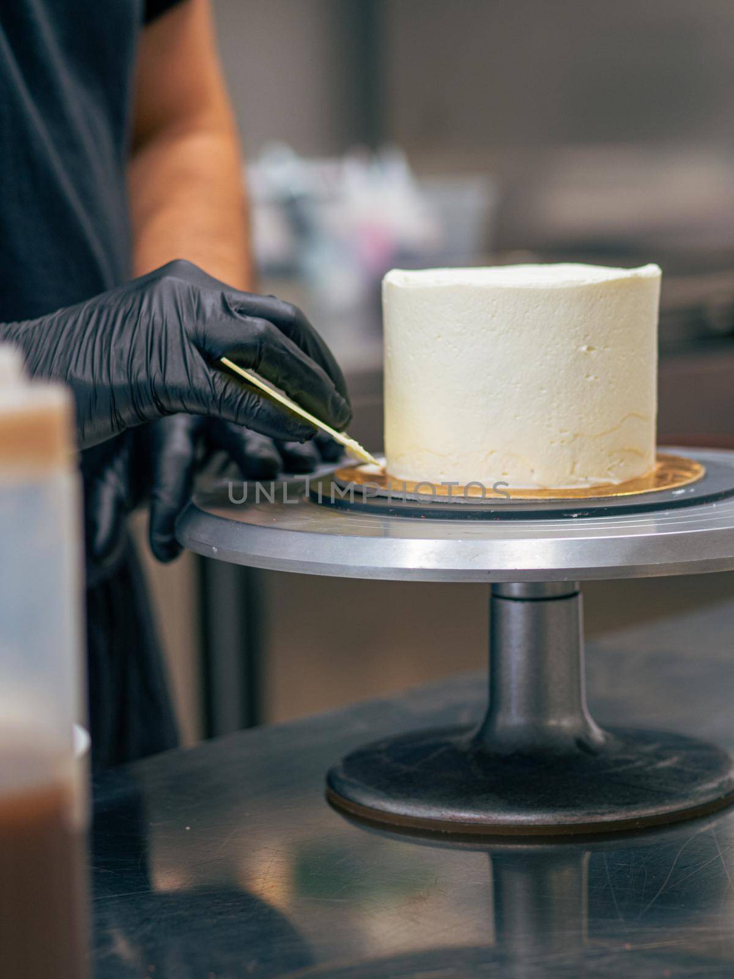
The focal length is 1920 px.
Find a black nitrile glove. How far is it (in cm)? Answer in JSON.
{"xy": [174, 476], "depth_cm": 119.4}
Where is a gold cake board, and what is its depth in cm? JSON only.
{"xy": [604, 491], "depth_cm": 103.5}
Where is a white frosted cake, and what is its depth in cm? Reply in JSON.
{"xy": [522, 374], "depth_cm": 104.2}
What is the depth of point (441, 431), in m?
1.063
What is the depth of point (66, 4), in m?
1.328
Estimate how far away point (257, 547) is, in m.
0.963
